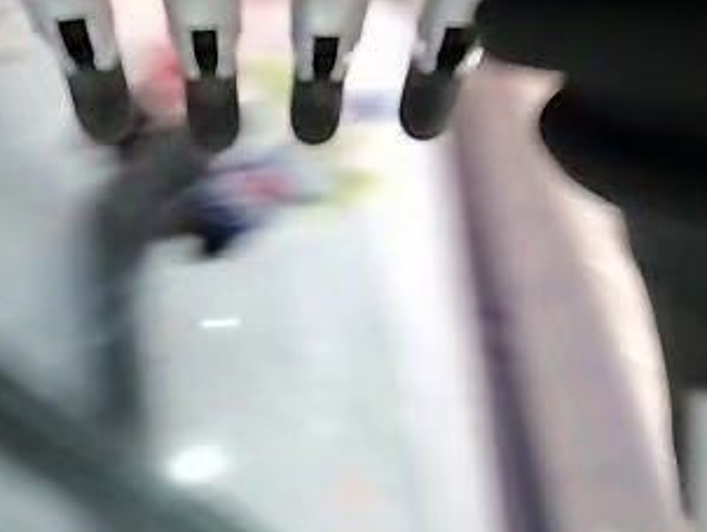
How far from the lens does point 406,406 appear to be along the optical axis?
26.87 inches

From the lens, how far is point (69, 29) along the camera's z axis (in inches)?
6.29

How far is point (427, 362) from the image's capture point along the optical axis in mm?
724

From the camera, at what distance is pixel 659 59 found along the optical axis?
54 mm

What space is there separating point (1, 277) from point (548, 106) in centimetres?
45.0

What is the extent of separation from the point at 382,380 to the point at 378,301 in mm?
83

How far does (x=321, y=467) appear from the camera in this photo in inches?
22.95

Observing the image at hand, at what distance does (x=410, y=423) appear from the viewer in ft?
2.227

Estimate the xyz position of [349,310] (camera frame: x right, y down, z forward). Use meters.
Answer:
(-0.004, 0.041, 0.687)

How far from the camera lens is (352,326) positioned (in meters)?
0.681

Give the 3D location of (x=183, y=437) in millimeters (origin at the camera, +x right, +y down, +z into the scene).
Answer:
(-119, 120, 498)

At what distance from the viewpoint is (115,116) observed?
20.0 centimetres

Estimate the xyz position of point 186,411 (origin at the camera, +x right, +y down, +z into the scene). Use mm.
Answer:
(-119, 103, 509)

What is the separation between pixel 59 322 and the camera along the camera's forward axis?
463mm
